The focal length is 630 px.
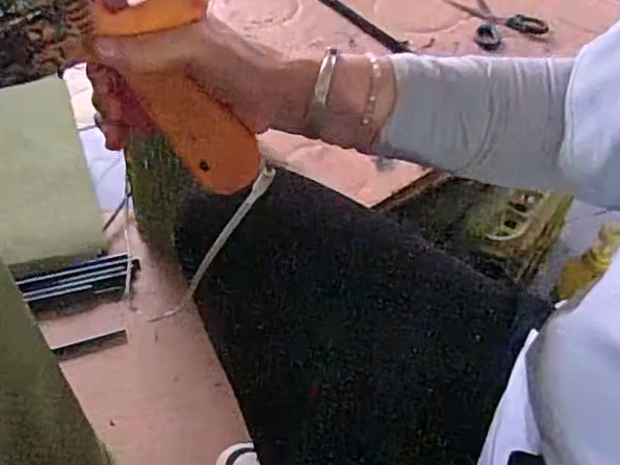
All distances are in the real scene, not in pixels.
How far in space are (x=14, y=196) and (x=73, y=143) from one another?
0.476 feet

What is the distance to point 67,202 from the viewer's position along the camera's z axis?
1.023 metres

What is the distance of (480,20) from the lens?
0.854 metres

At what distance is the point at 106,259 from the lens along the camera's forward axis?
96.3 centimetres

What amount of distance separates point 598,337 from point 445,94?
17.9cm

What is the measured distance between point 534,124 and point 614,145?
7.8cm

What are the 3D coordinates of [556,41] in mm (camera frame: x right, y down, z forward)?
(308, -246, 858)

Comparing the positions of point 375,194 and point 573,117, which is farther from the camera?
point 375,194

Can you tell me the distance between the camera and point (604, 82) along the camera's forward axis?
0.368 meters

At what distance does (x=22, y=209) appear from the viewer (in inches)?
38.20

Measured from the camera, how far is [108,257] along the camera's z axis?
38.15 inches

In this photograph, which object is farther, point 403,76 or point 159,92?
point 403,76

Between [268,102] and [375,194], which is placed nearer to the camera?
[268,102]

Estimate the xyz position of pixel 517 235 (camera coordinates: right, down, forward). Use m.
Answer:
(0.201, 0.003, 0.657)

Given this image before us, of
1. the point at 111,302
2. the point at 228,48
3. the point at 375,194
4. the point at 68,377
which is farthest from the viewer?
the point at 111,302

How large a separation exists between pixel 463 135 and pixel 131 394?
607 millimetres

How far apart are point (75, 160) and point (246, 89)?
2.545ft

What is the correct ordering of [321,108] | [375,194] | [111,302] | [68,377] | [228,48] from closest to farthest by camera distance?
[228,48] < [321,108] < [375,194] < [68,377] < [111,302]

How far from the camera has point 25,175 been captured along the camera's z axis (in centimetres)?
99.5

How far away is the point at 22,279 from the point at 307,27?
549 millimetres

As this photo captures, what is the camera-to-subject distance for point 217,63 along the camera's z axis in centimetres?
35.8

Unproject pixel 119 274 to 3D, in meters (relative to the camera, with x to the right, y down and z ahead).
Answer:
(-0.303, 0.064, 0.956)

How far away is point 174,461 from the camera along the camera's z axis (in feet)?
2.576
